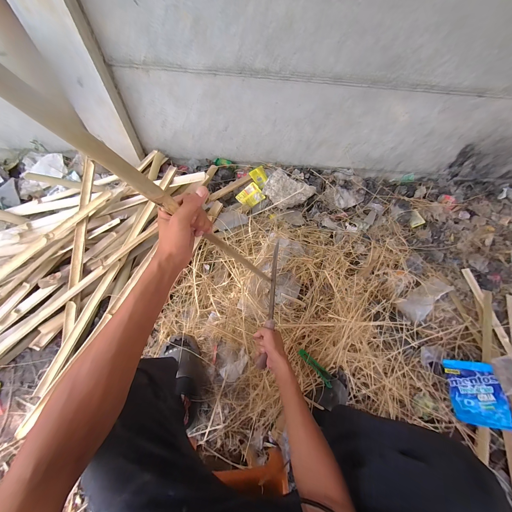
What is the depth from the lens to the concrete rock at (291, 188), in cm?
109.1
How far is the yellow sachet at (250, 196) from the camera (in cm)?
112.6
